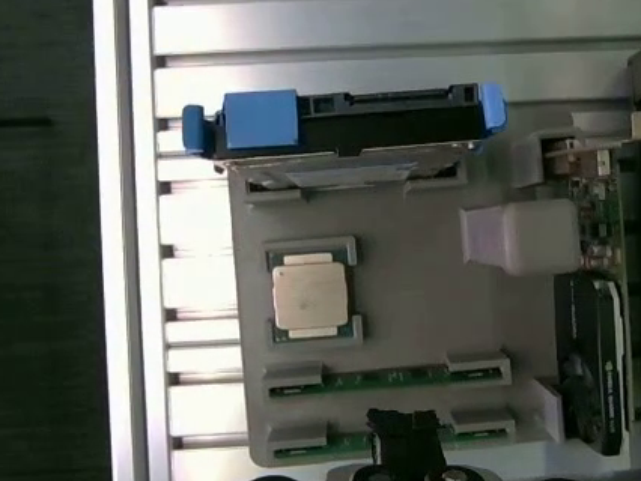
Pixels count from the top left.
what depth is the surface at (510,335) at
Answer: 36.0 centimetres from the camera.
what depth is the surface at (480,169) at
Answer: 36.0 centimetres from the camera.
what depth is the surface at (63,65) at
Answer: 126.0 centimetres from the camera.
